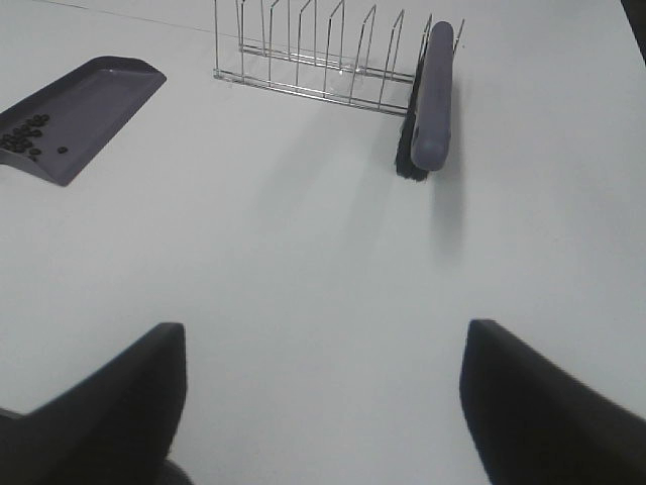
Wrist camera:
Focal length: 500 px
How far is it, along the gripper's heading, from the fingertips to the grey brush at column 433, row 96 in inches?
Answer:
Looks like 14in.
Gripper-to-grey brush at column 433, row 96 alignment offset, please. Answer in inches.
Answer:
That's 4in to the right and 1in up.
